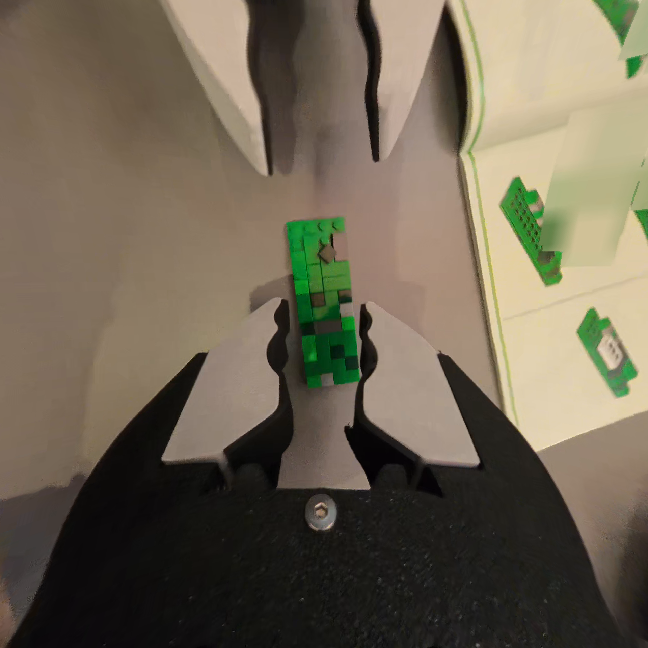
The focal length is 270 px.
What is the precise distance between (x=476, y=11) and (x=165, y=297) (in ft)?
0.703

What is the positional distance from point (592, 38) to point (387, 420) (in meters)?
0.215

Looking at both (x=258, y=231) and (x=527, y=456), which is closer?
(x=527, y=456)

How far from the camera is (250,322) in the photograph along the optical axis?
108 mm

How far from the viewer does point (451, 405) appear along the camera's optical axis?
0.244 feet

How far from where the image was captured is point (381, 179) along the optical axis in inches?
6.07

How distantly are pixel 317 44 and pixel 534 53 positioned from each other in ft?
0.355

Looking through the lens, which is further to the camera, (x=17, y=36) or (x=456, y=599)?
(x=17, y=36)

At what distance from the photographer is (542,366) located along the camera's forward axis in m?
0.181

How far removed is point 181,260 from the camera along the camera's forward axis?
0.150 m

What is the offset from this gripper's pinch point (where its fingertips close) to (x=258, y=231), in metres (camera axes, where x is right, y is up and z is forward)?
(-0.037, 0.042, 0.009)

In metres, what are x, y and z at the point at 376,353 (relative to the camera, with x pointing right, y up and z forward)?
(0.018, -0.010, 0.092)

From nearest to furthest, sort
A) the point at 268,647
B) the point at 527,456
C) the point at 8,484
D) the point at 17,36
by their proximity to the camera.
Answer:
the point at 268,647, the point at 527,456, the point at 17,36, the point at 8,484

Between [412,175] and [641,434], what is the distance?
25.1 centimetres

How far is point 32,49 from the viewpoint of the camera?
128 millimetres

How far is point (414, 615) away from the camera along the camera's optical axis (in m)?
0.039

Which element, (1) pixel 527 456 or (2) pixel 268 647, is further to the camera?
(1) pixel 527 456

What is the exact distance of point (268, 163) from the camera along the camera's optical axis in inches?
4.31

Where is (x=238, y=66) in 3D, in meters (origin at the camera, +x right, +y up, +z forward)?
(-0.027, 0.080, 0.085)

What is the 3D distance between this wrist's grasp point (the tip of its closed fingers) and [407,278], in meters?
0.058

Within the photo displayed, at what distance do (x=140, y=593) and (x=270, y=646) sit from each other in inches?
0.82

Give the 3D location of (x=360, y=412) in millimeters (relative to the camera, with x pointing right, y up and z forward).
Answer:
(10, -24, 72)

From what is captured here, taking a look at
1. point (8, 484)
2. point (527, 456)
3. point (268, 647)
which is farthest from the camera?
point (8, 484)

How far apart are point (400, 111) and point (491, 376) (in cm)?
16.3

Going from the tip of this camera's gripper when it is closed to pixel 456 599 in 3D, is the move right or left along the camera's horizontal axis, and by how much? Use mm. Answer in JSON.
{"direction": "right", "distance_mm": 19}

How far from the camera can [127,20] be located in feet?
0.426

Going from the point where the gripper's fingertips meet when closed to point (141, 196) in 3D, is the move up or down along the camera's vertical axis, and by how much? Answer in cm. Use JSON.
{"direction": "up", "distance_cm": 5.8}
